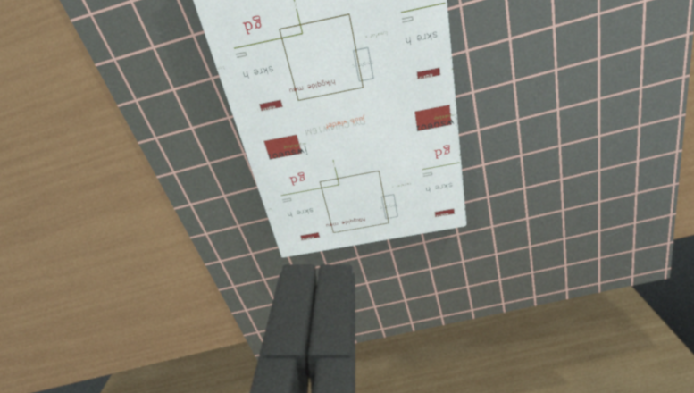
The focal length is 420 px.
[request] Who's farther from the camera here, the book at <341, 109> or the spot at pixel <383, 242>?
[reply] spot at pixel <383, 242>
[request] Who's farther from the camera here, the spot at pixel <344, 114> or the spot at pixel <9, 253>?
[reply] spot at pixel <9, 253>
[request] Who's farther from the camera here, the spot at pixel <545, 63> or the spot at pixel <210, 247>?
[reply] spot at pixel <210, 247>
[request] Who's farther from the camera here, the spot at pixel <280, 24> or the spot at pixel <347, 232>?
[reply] spot at pixel <347, 232>
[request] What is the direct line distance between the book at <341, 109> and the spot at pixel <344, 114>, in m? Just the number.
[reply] 0.004
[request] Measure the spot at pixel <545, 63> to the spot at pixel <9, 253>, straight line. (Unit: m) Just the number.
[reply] 0.465
